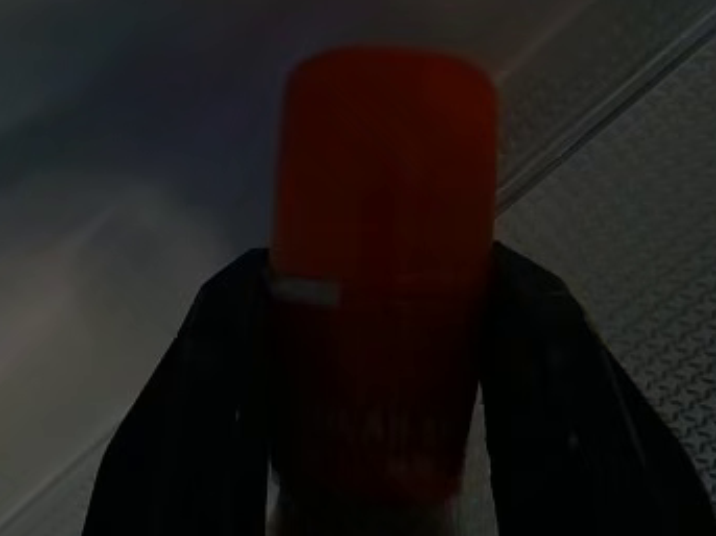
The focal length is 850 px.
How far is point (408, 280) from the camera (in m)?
0.087
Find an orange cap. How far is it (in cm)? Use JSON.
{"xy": [387, 151], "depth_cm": 8.9}
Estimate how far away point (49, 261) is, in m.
0.136
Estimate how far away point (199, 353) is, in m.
0.080
